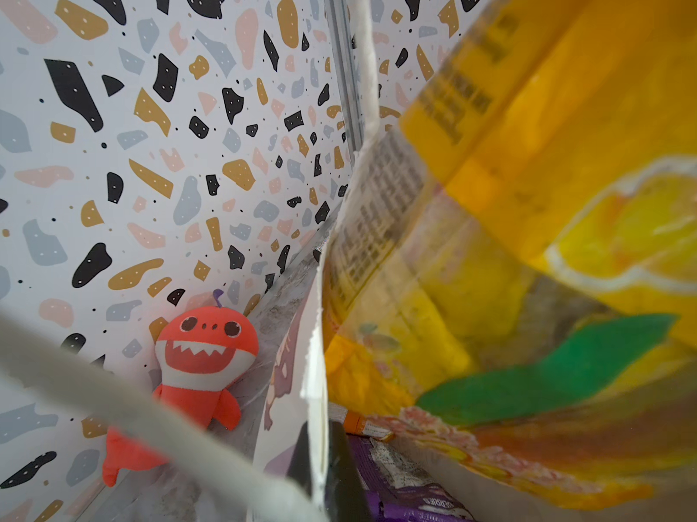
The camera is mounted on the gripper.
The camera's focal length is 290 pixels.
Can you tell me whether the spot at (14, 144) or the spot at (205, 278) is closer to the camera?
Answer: The spot at (14, 144)
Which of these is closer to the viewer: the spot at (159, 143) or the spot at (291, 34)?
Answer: The spot at (159, 143)
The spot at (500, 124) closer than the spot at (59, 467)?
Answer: Yes
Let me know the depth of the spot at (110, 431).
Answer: 318 mm
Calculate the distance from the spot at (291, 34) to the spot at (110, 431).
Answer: 606 mm
